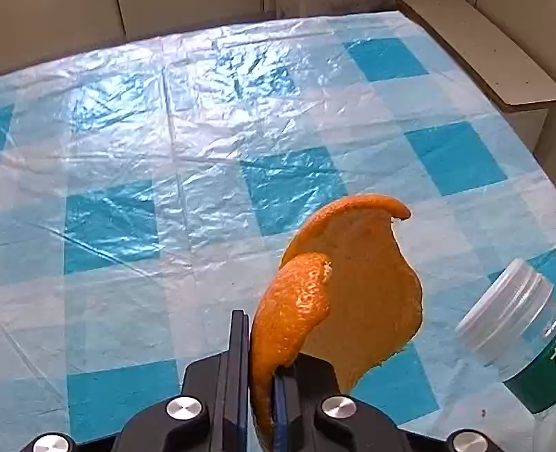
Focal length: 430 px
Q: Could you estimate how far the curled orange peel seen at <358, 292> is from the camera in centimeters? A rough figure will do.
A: 13
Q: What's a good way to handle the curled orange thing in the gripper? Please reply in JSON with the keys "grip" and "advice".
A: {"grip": "gentle", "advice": "Squeeze only enough to hold it, and move slowly so it doesn't tear or slip."}
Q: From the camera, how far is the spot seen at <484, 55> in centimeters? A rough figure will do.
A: 64
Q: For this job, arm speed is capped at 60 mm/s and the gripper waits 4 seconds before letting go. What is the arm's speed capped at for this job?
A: 60 mm/s
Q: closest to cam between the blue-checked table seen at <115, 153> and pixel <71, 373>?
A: pixel <71, 373>
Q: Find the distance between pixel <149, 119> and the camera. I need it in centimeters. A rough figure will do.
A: 28
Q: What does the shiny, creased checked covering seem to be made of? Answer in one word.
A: Plastic
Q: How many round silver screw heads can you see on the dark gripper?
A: There are four round silver screw heads in view.
